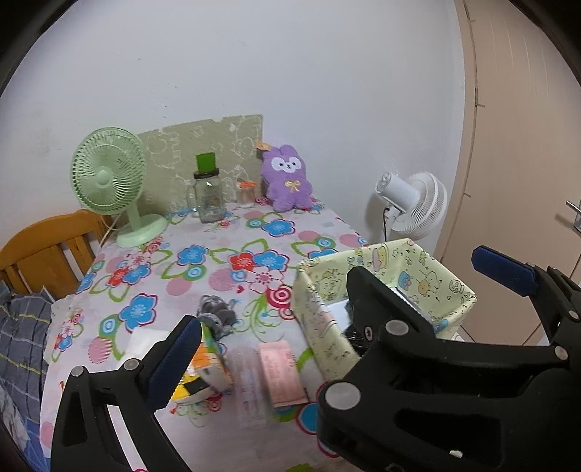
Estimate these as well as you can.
Find the distance between the spot at (x=291, y=322) and the camera.
(a) 328.1 cm
(b) 31.8 cm
(c) 69.2 cm
(d) 150.7 cm
b
How far do you reckon the spot at (x=250, y=98) is from the spot at (x=291, y=322)?
(a) 31.3 cm
(b) 64.0 cm
(c) 130.9 cm
(d) 15.3 cm
b
Report the depth value at the spot at (x=266, y=80).
(a) 97.1 cm
(b) 53.7 cm
b
How far does the spot at (x=402, y=318) lie from the point of view of this shot?
(a) 20.3 cm
(b) 6.7 cm
(c) 11.7 cm
b
Let me know the depth of the spot at (x=250, y=98).
(a) 30.1 cm
(b) 55.8 cm
b
please estimate depth for the spot at (x=293, y=221)
(a) 59.1 cm
(b) 36.9 cm
a
